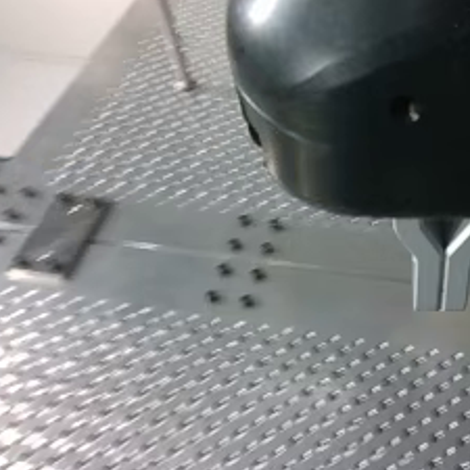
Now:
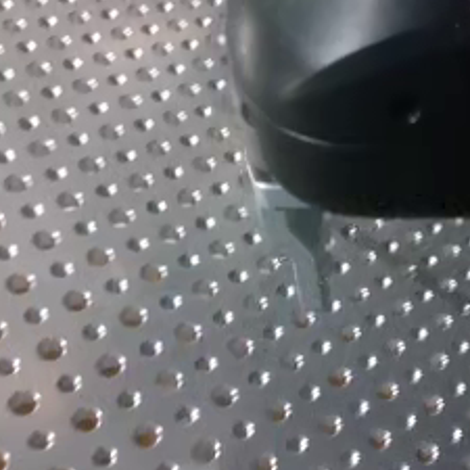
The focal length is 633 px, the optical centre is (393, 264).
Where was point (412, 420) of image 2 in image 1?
out of view
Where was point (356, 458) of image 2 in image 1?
out of view
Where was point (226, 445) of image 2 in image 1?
out of view
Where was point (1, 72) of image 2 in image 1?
out of view
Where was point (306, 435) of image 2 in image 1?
out of view
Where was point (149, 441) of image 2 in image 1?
out of view
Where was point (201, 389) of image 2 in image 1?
out of view
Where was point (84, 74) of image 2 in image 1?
out of view
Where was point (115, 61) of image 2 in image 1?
out of view
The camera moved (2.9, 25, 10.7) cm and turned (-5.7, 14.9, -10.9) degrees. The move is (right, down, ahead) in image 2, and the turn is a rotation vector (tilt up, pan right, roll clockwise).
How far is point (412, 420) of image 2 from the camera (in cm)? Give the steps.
Match in image 1: out of view, so can't triangulate
Estimated depth ≈ 25.0 cm
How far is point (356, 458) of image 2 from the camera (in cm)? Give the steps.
Match in image 1: out of view, so can't triangulate
Estimated depth ≈ 23.5 cm
